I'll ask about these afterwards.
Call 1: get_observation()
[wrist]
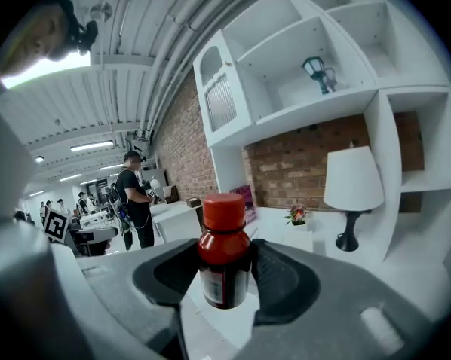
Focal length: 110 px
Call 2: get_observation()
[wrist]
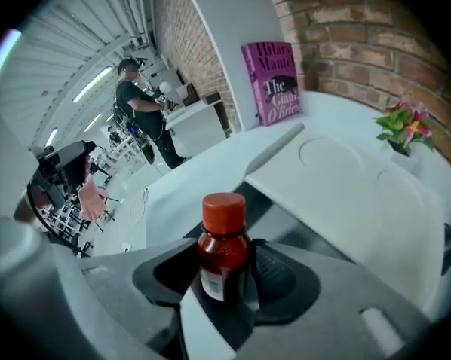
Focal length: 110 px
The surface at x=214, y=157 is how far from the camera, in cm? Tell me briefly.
Estimated at 30.6 centimeters.
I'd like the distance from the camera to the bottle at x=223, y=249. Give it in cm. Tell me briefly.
Approximately 7.9 centimeters.
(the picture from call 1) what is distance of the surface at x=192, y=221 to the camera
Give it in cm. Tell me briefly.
That's 140.6 centimeters.
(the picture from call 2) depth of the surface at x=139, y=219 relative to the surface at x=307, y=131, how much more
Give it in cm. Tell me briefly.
My estimate is 120.1 centimeters.
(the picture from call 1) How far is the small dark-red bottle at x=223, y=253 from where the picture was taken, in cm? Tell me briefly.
7.9 centimeters from the camera.
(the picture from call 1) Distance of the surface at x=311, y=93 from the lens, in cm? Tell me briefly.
Its depth is about 37.7 centimeters.
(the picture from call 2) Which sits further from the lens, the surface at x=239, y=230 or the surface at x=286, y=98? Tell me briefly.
My answer is the surface at x=286, y=98.
